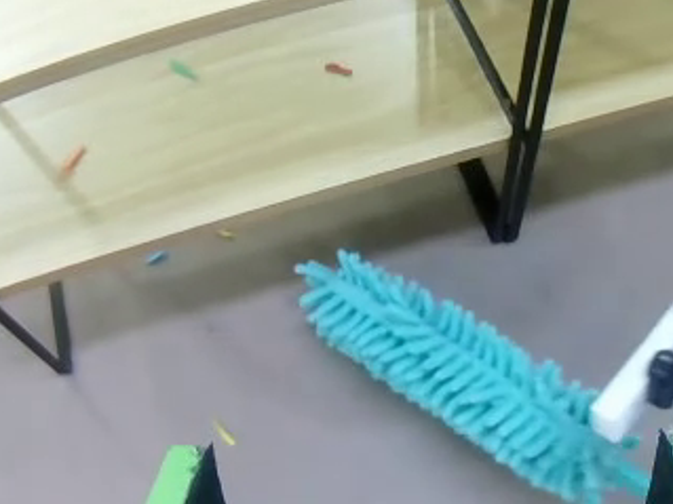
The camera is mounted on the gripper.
What distance separates the surface at (558, 500) from the camera? I need it in centimetres.
56.7 centimetres.
What is the distance between the camera and the surface at (625, 218)? I need it in centimetres.
66.9 centimetres.
Where along the depth axis is the surface at (583, 49), counting from the camera? I need it in centimetres.
56.1 centimetres.
